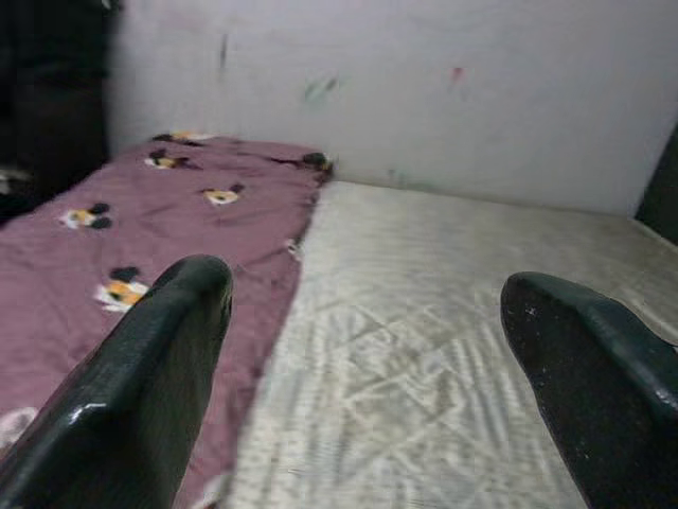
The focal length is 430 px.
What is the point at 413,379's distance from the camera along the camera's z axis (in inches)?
25.84

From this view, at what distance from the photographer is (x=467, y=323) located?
801 mm

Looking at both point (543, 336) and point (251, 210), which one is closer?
point (543, 336)

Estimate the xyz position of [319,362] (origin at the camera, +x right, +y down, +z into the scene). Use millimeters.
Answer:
(-33, 166, 666)

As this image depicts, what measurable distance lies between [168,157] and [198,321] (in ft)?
4.40

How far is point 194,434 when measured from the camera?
0.08 metres

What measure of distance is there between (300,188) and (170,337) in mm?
1180

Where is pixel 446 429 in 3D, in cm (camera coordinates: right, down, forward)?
(14.2, 23.5, 57.7)

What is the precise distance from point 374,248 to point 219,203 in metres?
0.40

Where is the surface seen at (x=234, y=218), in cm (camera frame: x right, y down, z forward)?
(-25.0, -8.4, 101.7)

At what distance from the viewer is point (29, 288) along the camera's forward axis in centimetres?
72.1

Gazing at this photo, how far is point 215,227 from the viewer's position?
38.50 inches

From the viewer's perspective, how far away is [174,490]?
0.07m

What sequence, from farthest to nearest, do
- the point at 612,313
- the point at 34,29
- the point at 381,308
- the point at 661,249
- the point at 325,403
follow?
the point at 661,249 → the point at 34,29 → the point at 381,308 → the point at 325,403 → the point at 612,313

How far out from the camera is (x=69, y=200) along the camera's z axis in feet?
3.34

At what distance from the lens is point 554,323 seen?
0.08 meters

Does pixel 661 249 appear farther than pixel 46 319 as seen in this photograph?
Yes

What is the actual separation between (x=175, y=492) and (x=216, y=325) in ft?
0.10

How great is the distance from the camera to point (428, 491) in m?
0.49

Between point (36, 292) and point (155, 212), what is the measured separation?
34.2 cm

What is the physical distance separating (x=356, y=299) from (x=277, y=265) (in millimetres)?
173

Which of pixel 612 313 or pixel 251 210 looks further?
pixel 251 210

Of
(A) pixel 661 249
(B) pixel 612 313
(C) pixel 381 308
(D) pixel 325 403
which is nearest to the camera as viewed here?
(B) pixel 612 313
